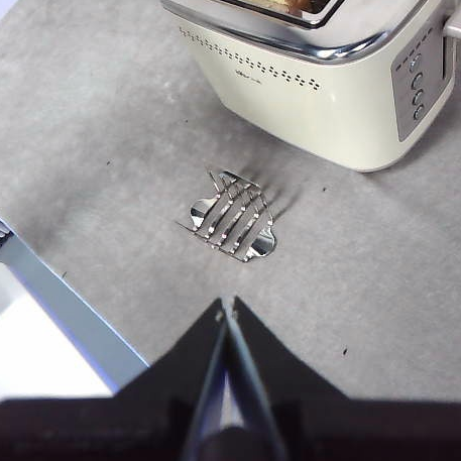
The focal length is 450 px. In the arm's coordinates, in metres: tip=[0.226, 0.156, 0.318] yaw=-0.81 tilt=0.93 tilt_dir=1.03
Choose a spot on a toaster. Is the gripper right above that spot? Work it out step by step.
Toaster: at (346, 76)
Spot straight below the gripper: (346, 432)
Error right in the picture ~ 0.042 m
Error up in the picture ~ 0.217 m
Picture right, in the arm's axes = (cos(yaw), sin(yaw)) = (cos(-0.81), sin(-0.81)) = (0.689, -0.724)
Picture up, in the arm's axes = (-sin(yaw), cos(yaw)) = (0.724, 0.689)
Move = error right * picture right + error up * picture up = 0.042 * (0.689, -0.724) + 0.217 * (0.724, 0.689) = (0.186, 0.119) m
Target = tip + move = (0.226, 0.156) + (0.186, 0.119) = (0.412, 0.275) m
Length of the move = sqrt(0.186**2 + 0.119**2) = 0.221 m
Lined up (within 0.02 m)? 0.221 >= 0.02, so no
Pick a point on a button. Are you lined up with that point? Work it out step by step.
Button: at (418, 79)
Spot straight below the gripper: (346, 432)
Error right in the picture ~ 0.096 m
Error up in the picture ~ 0.244 m
Picture right, in the arm's axes = (cos(yaw), sin(yaw)) = (cos(-0.81), sin(-0.81)) = (0.689, -0.724)
Picture up, in the arm's axes = (-sin(yaw), cos(yaw)) = (0.724, 0.689)
Move = error right * picture right + error up * picture up = 0.096 * (0.689, -0.724) + 0.244 * (0.724, 0.689) = (0.243, 0.099) m
Target = tip + move = (0.226, 0.156) + (0.243, 0.099) = (0.469, 0.255) m
Length of the move = sqrt(0.243**2 + 0.099**2) = 0.262 m
Lined up (within 0.02 m)? 0.262 >= 0.02, so no
